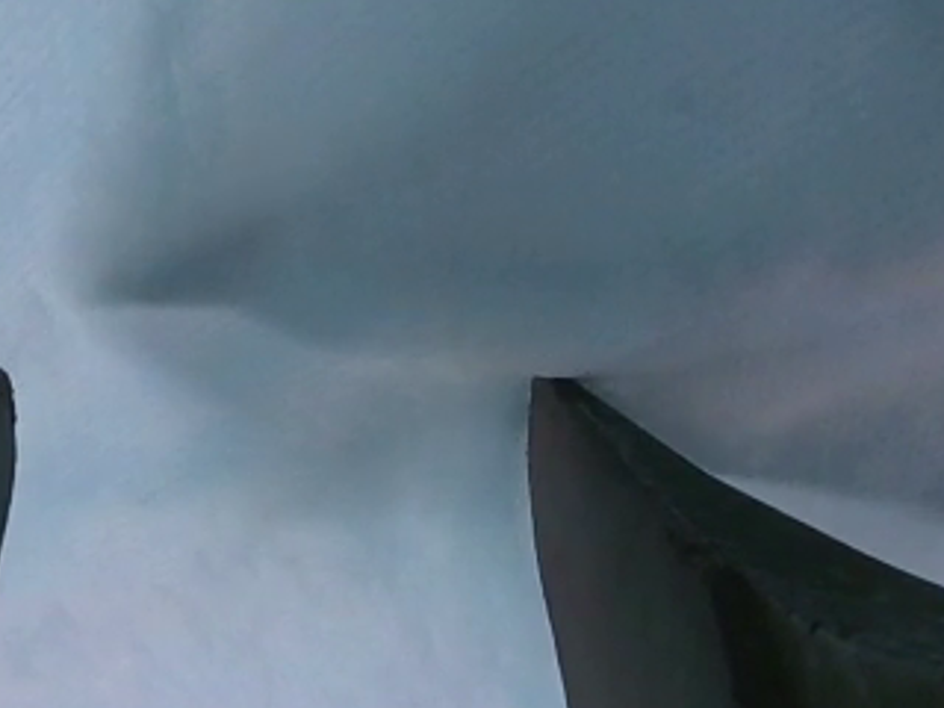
1 cm forward along the gripper axis — would that still leave it short of the cloth at (272, 4)? yep
am I lined up on the cloth at (272, 4) to within 2 cm nope
